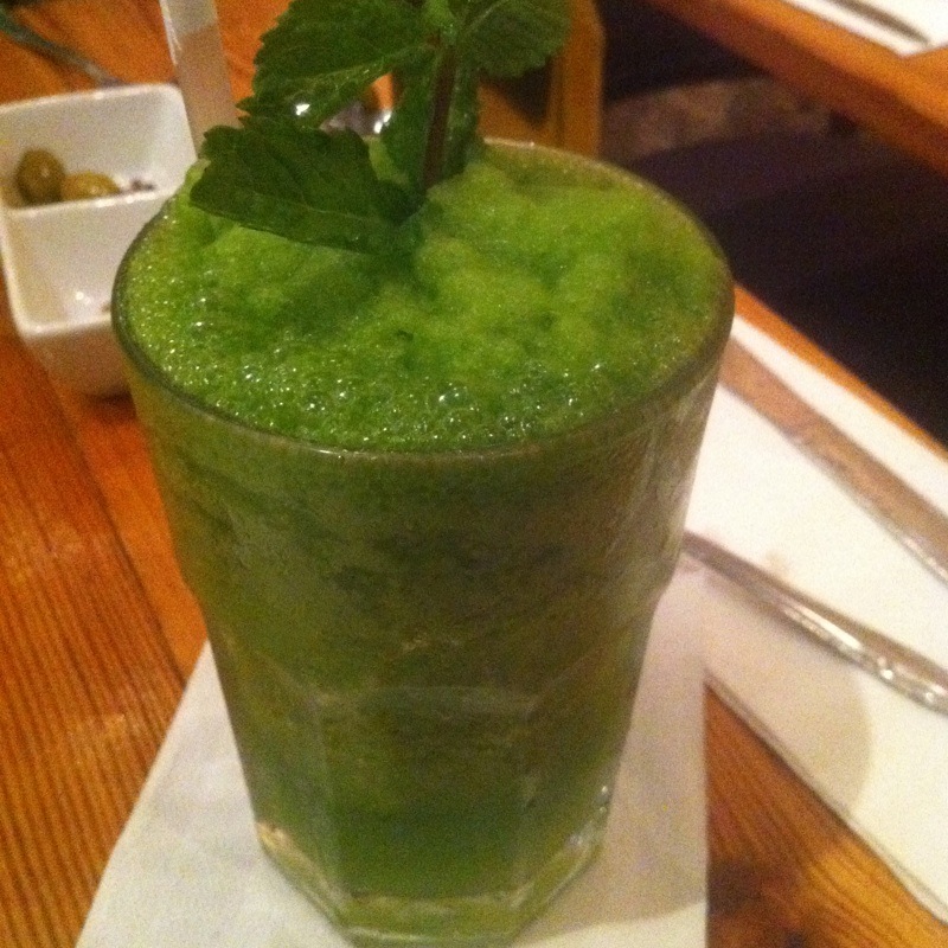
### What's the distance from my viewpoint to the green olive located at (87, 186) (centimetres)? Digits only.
50.5

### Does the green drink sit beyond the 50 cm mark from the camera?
no

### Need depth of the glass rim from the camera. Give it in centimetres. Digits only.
22.3

